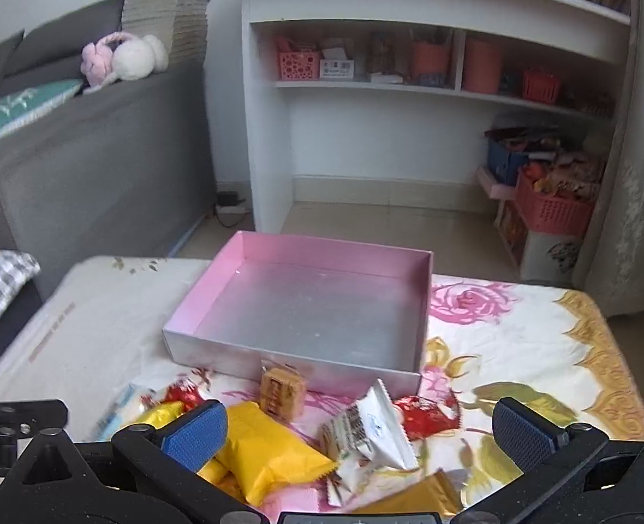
> So how far away from us is pixel (83, 57) in this picture (cm)?
76.4 cm
> So how far away from us is pixel (228, 159) in this picture (cm)?
127.7 cm
> So how far away from us is pixel (176, 195) in this picture (cm)?
103.4 cm
> So how far away from us is pixel (640, 97) in this picture (cm)?
56.8 cm
> So how far away from us is pixel (443, 24) in this picture (cm)?
68.0 cm
